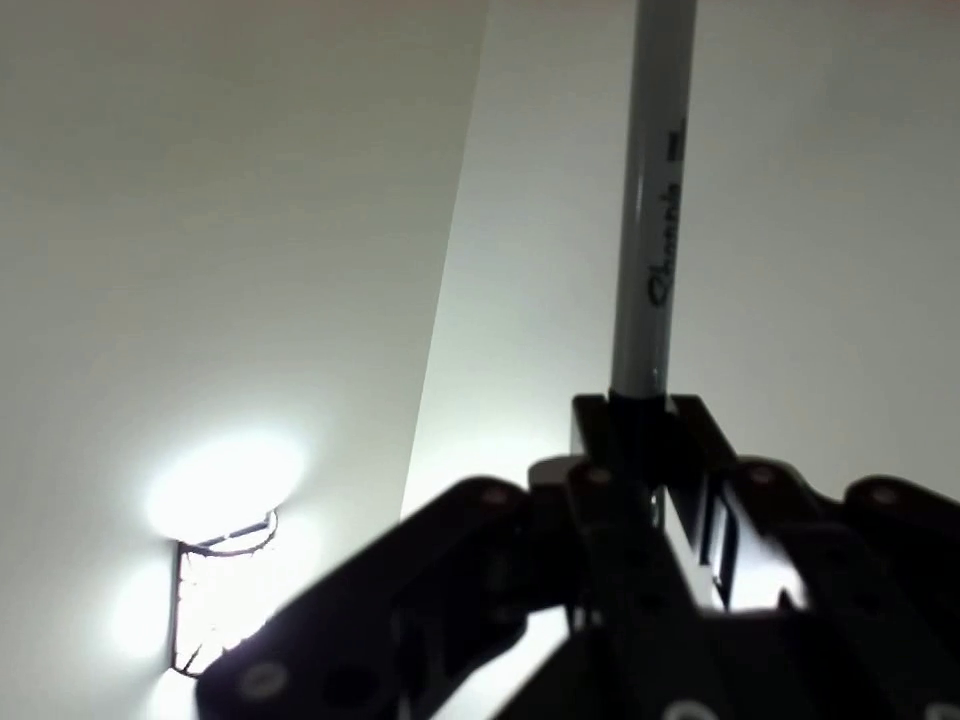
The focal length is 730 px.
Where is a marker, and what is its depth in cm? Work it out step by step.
Location: (652, 209)
Edge pixels: (624, 196), (680, 201)
Size in the image = √((680 − 624)² + (201 − 196)²) = 56 px
Real size ≈ 1.1 cm
Distance = focal length × real size ÷ size in the image = 730 × 1.1 ÷ 56 = 14.3 cm
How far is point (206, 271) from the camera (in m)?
1.326
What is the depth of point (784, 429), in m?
1.208
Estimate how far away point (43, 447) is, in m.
1.259
